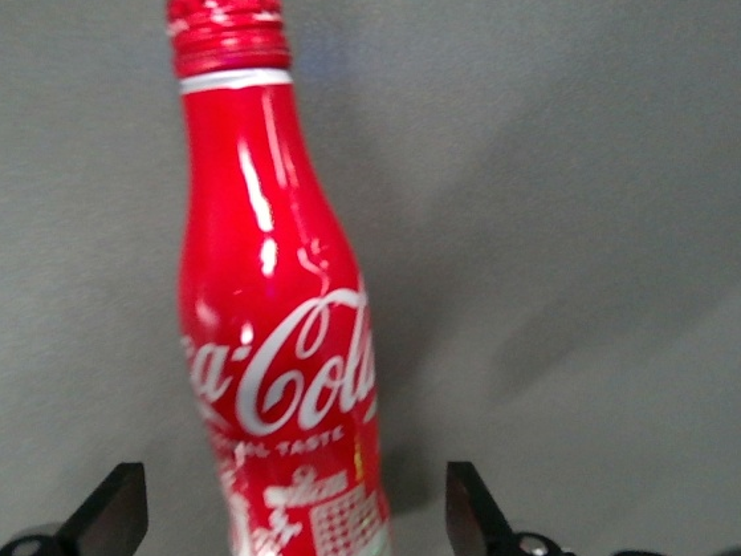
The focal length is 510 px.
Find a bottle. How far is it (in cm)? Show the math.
Location: (277, 361)
Opposite edges: (179, 312), (363, 289)
Apparent span = √((363 − 179)² + (312 − 289)²) = 185 px
Physical span ≈ 4.4 cm
Distance from the camera = focal length × physical span / apparent span = 510 × 4.4 / 185 = 12.1 cm
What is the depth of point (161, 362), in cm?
17.0
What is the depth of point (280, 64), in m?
0.114
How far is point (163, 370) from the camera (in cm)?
17.1
